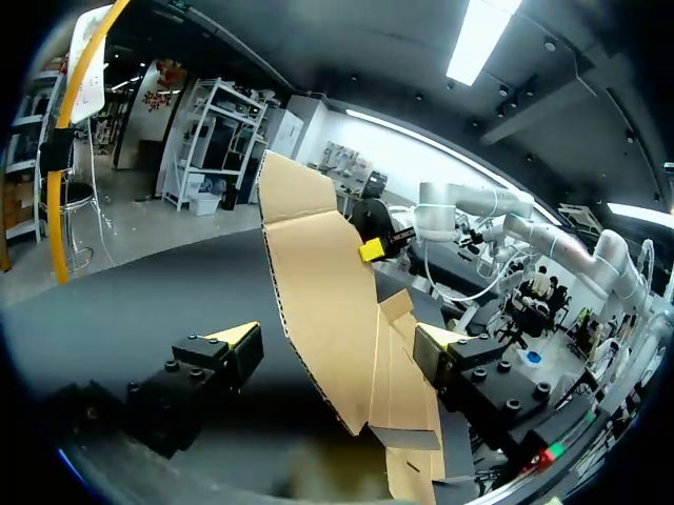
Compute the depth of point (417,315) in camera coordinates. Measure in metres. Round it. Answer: 0.56 metres.
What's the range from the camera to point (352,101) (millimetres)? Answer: 4136 millimetres.
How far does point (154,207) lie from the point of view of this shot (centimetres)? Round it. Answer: 211 centimetres.
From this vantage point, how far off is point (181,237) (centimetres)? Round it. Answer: 184 centimetres.
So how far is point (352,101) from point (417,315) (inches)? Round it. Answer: 194 inches.
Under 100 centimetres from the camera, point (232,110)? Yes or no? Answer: No.
